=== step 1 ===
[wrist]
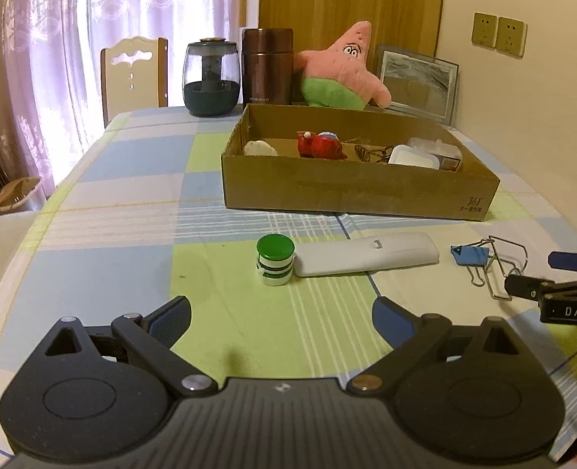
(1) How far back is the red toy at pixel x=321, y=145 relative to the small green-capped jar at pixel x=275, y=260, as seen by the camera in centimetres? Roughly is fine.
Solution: 16
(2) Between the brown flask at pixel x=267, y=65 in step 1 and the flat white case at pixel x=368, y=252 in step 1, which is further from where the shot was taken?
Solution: brown flask
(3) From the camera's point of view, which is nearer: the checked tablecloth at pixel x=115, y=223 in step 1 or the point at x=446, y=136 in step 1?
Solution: checked tablecloth at pixel x=115, y=223 in step 1
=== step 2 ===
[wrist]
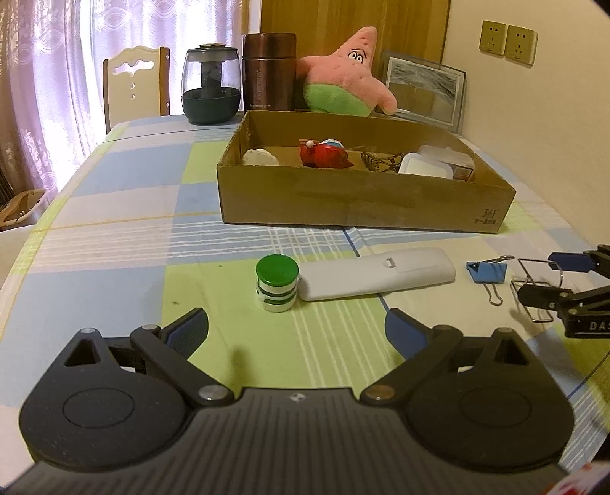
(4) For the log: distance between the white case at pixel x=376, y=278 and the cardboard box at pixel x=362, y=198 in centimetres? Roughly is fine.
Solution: 8
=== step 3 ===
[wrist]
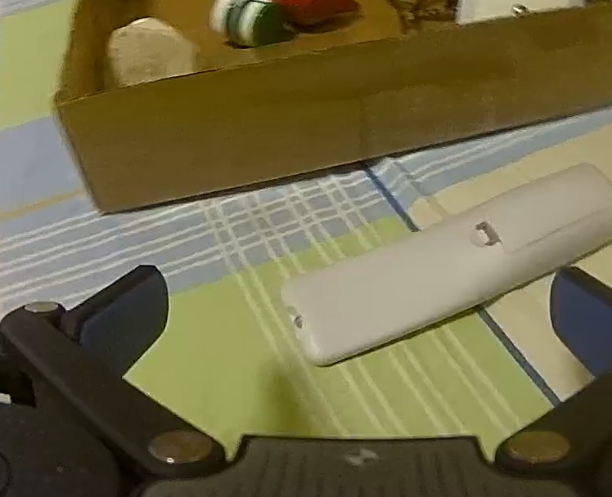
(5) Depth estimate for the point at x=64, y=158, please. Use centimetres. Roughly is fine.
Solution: 29
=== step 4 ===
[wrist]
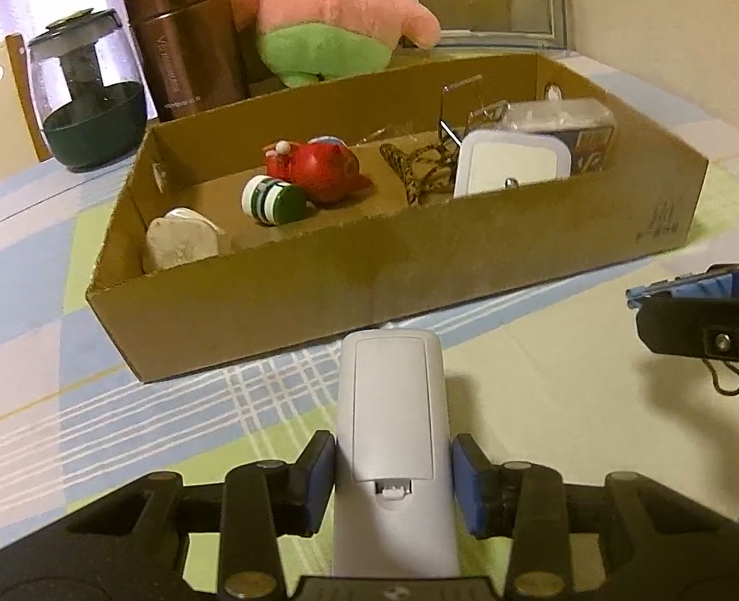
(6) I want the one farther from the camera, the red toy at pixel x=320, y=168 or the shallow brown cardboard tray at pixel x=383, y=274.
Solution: red toy
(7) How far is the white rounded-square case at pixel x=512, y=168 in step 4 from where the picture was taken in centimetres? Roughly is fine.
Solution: 26
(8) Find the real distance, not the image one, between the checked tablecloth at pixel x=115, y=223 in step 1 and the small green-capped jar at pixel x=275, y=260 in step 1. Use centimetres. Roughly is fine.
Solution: 19
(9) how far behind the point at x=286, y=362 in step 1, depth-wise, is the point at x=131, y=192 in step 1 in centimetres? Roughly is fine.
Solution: 14
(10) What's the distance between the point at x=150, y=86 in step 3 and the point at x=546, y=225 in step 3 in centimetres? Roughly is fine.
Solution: 16
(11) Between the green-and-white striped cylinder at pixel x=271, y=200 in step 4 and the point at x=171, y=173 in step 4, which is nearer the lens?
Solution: green-and-white striped cylinder at pixel x=271, y=200 in step 4
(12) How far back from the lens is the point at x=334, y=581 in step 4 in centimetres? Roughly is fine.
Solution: 6
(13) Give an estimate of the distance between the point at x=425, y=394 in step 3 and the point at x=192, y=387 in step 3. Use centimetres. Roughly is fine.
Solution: 8
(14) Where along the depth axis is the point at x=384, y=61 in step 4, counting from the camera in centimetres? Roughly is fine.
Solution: 50
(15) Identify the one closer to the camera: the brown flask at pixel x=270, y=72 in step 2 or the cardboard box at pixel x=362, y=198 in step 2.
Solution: cardboard box
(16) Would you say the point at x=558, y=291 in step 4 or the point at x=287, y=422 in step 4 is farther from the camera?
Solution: point at x=558, y=291 in step 4
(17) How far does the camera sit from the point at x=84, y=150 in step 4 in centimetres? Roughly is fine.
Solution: 43
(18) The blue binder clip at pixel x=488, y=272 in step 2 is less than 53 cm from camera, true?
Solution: yes
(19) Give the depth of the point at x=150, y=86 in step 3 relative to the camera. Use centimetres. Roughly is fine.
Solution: 22
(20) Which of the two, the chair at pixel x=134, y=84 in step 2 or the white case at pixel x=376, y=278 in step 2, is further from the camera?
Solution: chair
